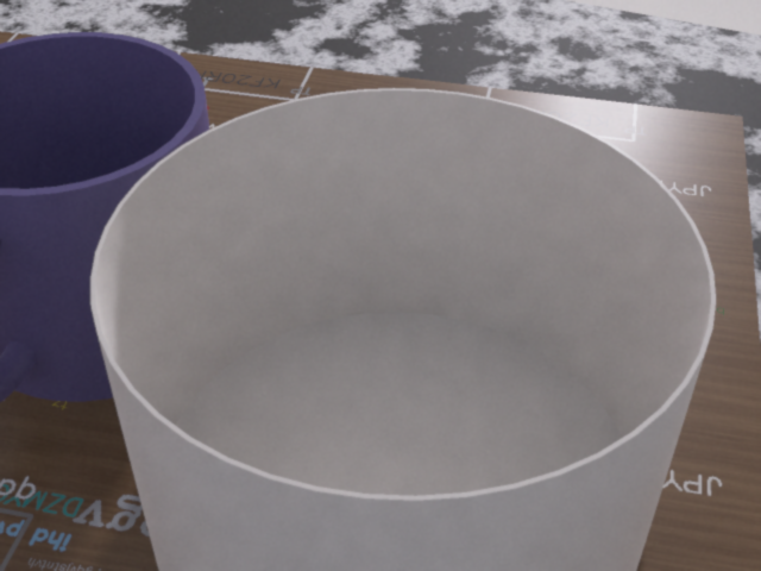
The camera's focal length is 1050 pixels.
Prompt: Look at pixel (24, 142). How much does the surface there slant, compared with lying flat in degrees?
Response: 90

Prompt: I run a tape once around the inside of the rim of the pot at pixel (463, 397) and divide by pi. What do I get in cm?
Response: 15

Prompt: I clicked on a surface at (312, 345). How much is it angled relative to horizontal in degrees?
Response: 0

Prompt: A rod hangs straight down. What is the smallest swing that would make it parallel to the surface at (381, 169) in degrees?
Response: 0

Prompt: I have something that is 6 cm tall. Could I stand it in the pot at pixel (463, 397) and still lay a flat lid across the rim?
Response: yep

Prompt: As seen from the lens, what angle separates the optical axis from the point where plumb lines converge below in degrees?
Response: 48

